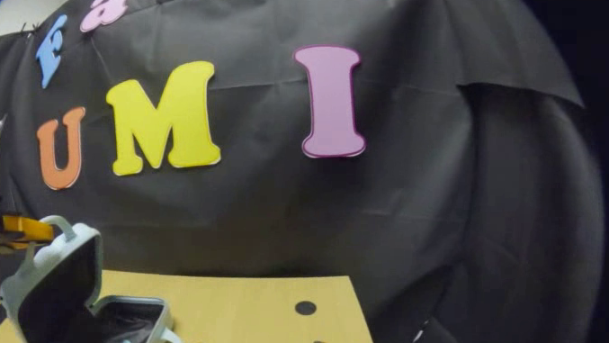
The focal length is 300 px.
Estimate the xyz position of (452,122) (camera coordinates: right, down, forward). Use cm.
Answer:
(40.8, -17.8, 74.6)

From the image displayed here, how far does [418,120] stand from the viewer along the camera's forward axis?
2.430ft

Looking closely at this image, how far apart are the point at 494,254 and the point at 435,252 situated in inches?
7.44

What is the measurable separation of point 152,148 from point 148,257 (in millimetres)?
369

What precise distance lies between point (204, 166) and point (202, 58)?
32.6 centimetres

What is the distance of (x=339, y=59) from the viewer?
69.6 cm

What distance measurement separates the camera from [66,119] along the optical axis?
26.28 inches

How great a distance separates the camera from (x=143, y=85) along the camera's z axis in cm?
69.1

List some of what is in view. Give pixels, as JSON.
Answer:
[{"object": "dark-lined suitcase", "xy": [125, 332]}, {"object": "suitcase lid", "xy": [58, 282]}]

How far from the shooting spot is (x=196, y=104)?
0.71 meters

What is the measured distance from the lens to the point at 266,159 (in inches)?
28.88

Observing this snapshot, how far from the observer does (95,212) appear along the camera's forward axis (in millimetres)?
727

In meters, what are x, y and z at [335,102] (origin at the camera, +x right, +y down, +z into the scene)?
(0.080, -0.196, 0.714)

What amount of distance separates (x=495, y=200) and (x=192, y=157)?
2.693 feet

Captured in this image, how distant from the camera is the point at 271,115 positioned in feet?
2.36
